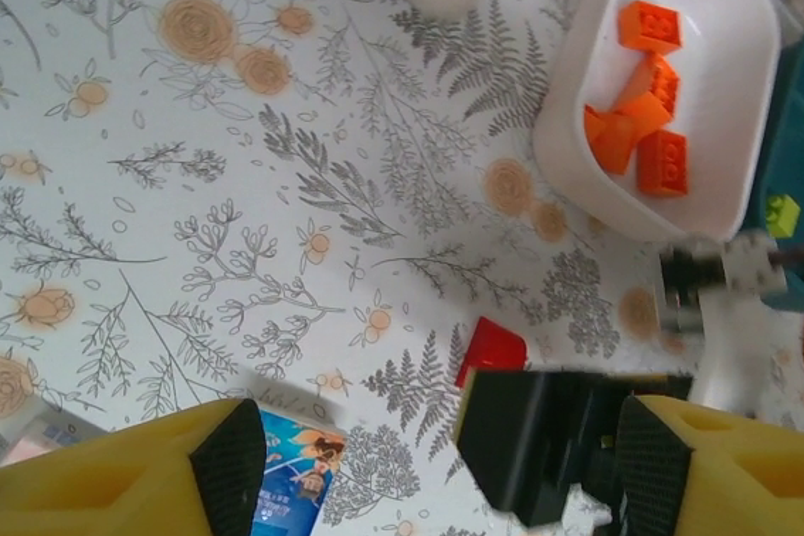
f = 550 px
(1) The gripper should point straight at the orange lego at (647, 27). How far must it move in each in-plane direction? Reply in plain English.
Solution: Shift 0.168m to the right and 0.020m up.
(2) would 0.82m of forward travel leave the gripper short of the orange lego at (647, 27)
True or false?
Solution: false
(3) Would the gripper still be short of the orange brick at (662, 149) after advancing 0.8m in the direction it points? True or false?
Solution: false
